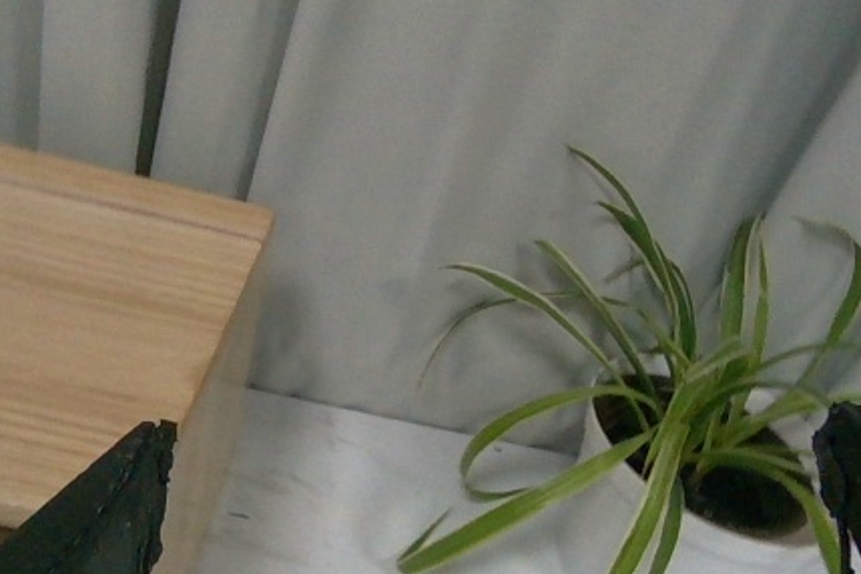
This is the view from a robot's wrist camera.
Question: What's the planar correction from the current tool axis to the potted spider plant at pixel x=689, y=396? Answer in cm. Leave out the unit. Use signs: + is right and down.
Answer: (16.5, 24.4)

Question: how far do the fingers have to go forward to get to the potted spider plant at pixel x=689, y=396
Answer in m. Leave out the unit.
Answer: 0.293

